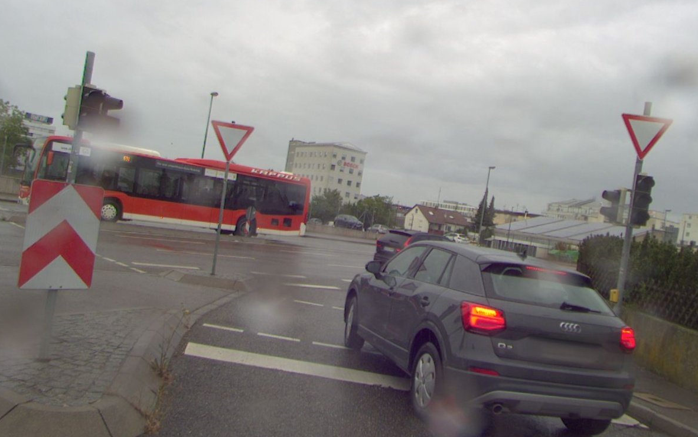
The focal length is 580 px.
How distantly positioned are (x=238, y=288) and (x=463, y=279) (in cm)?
684

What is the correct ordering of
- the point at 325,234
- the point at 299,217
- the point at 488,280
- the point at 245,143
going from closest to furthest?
the point at 488,280, the point at 245,143, the point at 299,217, the point at 325,234

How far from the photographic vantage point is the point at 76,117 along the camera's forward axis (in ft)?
28.1

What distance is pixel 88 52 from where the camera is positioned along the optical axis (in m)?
8.37

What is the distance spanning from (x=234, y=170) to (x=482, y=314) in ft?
74.9

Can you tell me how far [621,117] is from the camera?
9.42 m

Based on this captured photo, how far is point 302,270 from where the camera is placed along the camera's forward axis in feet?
56.1

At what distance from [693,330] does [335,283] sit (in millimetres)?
9065

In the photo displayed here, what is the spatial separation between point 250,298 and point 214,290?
80cm

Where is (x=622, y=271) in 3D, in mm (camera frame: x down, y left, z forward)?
(914, -4925, 10309)

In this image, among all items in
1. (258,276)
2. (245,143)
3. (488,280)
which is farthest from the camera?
(258,276)

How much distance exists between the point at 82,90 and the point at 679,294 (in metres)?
9.25

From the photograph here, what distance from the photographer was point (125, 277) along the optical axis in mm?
10439

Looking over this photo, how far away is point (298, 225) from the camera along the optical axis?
2857 cm

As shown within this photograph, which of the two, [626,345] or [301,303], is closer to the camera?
[626,345]

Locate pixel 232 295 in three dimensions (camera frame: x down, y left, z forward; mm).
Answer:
(1305, 2045, 10373)

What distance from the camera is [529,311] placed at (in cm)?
441

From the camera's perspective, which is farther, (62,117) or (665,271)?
(665,271)

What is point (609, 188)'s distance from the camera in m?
9.77

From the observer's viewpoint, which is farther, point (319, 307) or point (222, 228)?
point (222, 228)

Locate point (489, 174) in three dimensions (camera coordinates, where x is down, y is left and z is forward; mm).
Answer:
(-3969, -13180, 53812)

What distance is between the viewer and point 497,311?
174 inches

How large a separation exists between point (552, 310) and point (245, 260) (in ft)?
45.7
